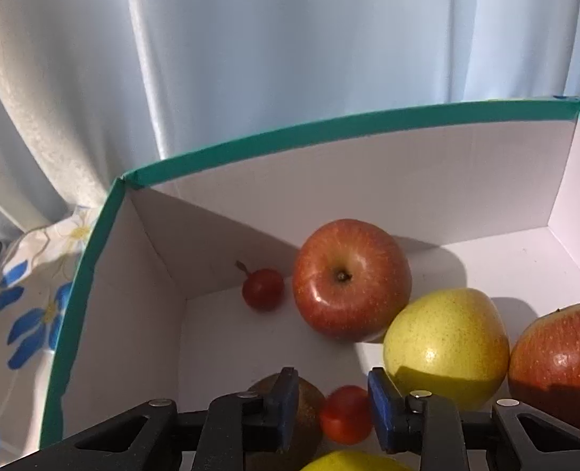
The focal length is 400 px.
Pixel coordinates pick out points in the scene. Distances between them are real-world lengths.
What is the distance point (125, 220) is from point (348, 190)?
12.6 cm

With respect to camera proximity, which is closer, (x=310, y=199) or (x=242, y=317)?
(x=310, y=199)

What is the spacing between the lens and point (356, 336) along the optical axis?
199 mm

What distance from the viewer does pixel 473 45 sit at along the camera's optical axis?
0.38 m

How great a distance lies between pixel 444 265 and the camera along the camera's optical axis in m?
0.25

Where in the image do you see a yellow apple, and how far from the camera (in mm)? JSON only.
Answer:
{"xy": [445, 347], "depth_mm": 153}

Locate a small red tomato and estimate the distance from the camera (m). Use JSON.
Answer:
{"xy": [345, 414], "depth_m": 0.152}

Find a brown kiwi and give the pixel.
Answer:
[308, 409]

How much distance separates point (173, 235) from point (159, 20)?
187 millimetres

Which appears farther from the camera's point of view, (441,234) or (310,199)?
(441,234)

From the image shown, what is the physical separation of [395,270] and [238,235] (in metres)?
0.10

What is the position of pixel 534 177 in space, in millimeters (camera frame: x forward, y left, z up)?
(229, -161, 43)

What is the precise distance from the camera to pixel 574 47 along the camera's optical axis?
0.36m

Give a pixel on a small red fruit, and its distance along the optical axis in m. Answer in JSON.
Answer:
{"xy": [263, 289], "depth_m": 0.241}

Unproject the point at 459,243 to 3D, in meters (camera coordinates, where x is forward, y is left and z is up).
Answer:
(0.263, -0.119, -0.004)

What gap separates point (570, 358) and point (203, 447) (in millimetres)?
140

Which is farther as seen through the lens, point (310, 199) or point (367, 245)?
point (310, 199)

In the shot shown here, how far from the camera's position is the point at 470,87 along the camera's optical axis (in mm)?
415

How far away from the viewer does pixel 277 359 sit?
0.733ft

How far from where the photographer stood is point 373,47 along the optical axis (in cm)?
36.4

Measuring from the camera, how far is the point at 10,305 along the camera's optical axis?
313 millimetres

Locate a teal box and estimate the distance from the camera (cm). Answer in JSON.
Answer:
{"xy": [328, 124], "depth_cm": 20.1}
